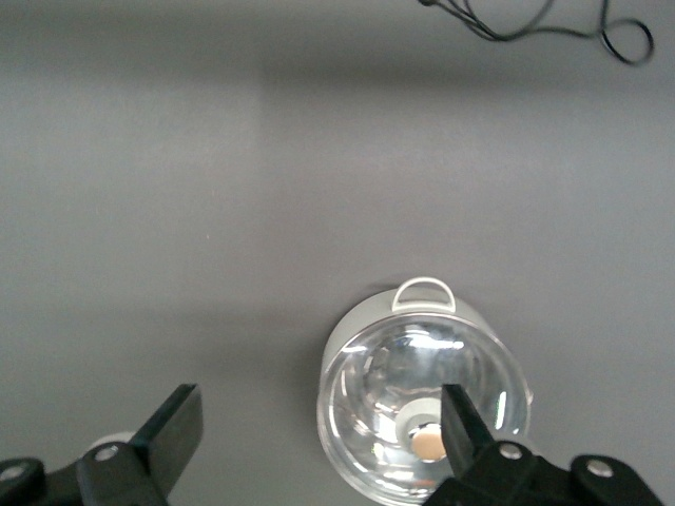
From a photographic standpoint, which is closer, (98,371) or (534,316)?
(534,316)

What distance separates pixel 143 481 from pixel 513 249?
55.4 centimetres

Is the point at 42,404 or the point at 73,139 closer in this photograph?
the point at 73,139

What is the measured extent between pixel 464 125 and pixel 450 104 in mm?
33

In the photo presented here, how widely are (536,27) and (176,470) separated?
61.8 cm

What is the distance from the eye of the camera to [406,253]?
569 millimetres

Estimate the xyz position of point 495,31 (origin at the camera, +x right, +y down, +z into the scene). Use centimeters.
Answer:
(20.1, -29.1, 52.6)

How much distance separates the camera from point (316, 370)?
0.597 metres

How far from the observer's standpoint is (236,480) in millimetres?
626

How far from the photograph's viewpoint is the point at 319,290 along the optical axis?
581 mm

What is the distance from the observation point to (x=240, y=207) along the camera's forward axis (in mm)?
569

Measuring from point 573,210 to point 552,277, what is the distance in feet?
0.316

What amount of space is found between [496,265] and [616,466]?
498mm

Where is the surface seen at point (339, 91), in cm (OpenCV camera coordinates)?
(-0.2, -21.8, 54.4)

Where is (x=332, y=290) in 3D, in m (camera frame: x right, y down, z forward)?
(-0.011, 0.051, 0.580)

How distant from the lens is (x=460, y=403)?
130 mm

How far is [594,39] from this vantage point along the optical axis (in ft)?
1.716

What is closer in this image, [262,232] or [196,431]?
[196,431]

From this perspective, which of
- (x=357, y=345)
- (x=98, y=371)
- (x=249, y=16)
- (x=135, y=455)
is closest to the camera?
(x=135, y=455)

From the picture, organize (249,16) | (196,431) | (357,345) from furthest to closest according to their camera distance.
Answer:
(249,16) → (357,345) → (196,431)

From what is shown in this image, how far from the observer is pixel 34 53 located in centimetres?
55.2

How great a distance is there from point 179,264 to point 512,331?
48.3 cm

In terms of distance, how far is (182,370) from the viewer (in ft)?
1.985
